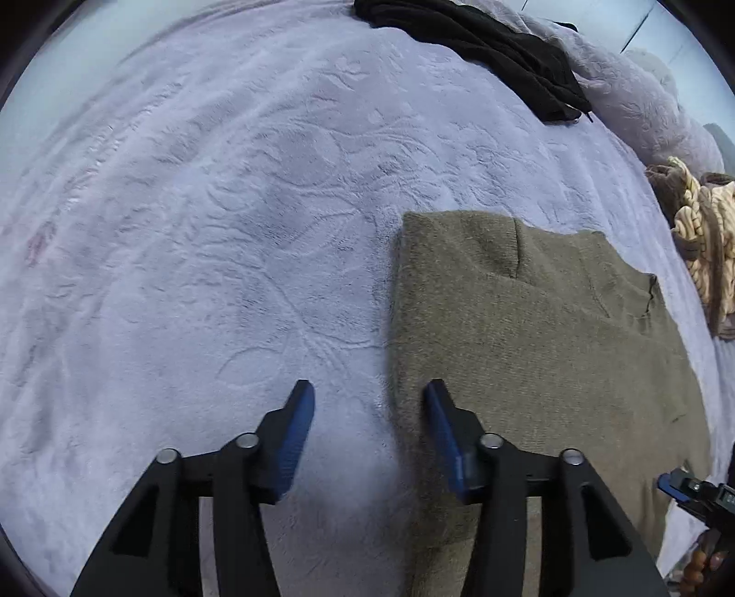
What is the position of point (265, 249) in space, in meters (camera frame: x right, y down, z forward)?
(-0.050, -0.031, 0.129)

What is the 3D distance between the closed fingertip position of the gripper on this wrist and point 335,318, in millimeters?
35

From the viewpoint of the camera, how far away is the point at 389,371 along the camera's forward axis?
129mm

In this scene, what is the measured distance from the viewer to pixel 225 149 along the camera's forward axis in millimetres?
136

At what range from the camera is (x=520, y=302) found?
0.148m

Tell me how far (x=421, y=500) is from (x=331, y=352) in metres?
0.083

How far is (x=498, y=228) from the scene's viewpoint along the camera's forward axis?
0.159 m

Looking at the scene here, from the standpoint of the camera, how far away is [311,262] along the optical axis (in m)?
0.134

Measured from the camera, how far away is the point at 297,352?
4.86 inches

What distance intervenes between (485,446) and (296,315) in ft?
0.313

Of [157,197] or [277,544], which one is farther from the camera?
[157,197]

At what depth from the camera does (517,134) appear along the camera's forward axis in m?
0.215

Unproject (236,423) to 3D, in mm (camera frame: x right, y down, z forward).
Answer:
(-59, 49, 109)

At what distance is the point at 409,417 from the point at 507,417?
0.054 m

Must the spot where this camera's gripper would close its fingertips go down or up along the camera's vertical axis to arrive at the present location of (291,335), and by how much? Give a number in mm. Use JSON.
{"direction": "up", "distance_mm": 25}

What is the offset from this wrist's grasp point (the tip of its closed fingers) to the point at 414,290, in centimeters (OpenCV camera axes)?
(2.2, -4.5, 0.3)

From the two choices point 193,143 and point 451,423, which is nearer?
point 451,423

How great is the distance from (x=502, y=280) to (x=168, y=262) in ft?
0.595

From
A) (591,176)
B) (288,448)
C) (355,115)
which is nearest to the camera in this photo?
(288,448)

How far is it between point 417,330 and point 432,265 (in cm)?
3.3

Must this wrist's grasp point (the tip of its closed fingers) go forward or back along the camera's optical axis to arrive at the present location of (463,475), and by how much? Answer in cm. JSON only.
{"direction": "back", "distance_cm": 6.4}

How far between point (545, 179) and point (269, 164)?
228 mm

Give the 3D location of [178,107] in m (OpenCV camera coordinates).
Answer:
(-0.152, -0.163, 0.141)

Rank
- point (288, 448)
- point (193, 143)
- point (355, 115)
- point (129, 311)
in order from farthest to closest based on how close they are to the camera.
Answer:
point (355, 115) → point (193, 143) → point (129, 311) → point (288, 448)

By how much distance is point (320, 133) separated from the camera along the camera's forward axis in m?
0.150

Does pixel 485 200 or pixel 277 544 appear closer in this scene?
pixel 277 544

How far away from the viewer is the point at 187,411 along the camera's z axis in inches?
4.14
